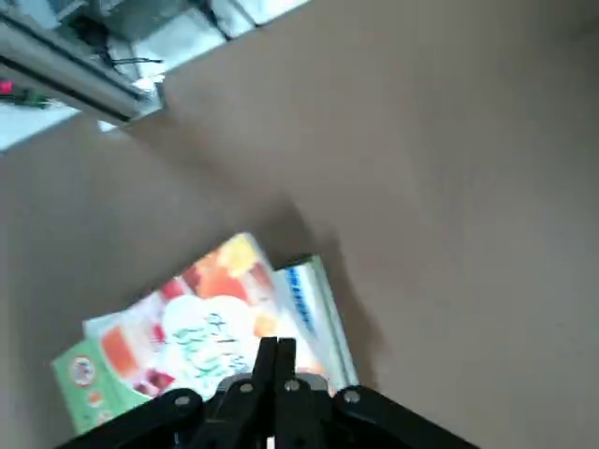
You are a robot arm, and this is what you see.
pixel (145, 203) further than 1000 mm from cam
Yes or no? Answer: No
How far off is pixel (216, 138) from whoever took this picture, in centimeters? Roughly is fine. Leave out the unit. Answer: 39
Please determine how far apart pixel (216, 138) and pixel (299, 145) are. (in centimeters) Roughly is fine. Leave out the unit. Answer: 9
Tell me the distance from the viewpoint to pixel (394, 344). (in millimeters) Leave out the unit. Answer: 334
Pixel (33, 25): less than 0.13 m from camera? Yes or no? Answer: No
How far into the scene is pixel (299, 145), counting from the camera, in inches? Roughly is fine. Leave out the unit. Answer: 14
